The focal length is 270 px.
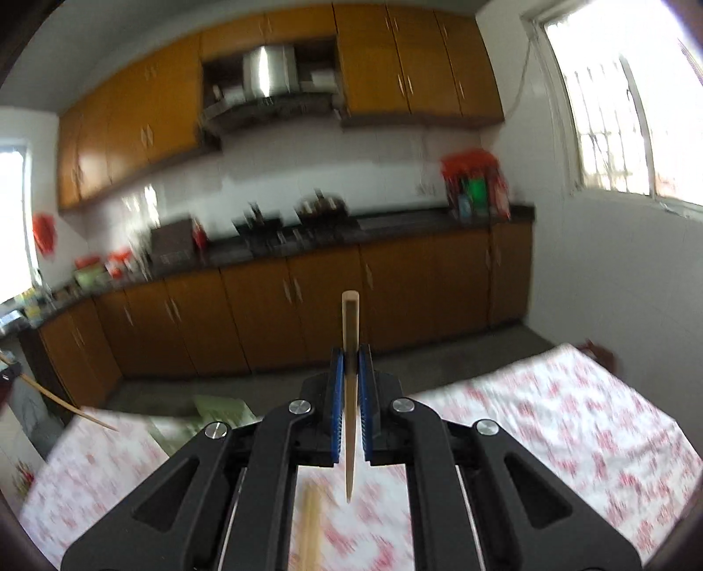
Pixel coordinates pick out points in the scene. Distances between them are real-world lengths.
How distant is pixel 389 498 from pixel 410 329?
1.34m

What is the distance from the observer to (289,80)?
1303mm

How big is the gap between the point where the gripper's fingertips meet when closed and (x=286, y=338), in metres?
1.44

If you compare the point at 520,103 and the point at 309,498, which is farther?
the point at 520,103

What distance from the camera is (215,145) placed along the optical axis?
1.52 m

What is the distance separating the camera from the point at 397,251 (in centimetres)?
142.7

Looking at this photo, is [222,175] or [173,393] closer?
[173,393]

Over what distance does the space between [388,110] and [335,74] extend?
1.892ft

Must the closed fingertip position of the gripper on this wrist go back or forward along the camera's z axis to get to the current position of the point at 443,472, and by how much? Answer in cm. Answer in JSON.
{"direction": "back", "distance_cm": 8.1}

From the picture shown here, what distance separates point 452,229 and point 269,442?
1526 mm

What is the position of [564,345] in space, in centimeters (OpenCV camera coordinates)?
(134.3, 37.6, 128.7)

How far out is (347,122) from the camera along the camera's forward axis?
1.55m

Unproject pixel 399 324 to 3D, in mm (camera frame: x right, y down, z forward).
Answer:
(281, 230, 1551)

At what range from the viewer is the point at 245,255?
4.509ft

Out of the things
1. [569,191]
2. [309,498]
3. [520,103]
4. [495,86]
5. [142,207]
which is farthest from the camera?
[142,207]

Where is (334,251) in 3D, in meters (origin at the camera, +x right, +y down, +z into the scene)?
(-0.088, -0.174, 1.391)

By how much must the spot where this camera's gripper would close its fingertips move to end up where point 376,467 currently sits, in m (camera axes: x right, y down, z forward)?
(0.035, 0.221, 0.191)

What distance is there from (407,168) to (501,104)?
35.76 inches

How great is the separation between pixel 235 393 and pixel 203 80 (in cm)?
200.8

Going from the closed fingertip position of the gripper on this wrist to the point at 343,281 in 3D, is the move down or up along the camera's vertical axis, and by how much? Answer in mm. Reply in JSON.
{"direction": "up", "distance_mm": 55}

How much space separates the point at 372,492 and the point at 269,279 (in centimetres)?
123.7

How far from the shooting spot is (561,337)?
4.332 ft

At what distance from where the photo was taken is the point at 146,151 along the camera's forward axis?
123.3cm

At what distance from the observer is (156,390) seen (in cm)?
140.6

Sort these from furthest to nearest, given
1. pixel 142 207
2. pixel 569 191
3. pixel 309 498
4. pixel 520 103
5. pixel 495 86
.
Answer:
pixel 142 207
pixel 495 86
pixel 520 103
pixel 569 191
pixel 309 498

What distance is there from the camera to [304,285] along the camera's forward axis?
55.98 inches

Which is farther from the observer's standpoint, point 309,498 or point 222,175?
point 222,175
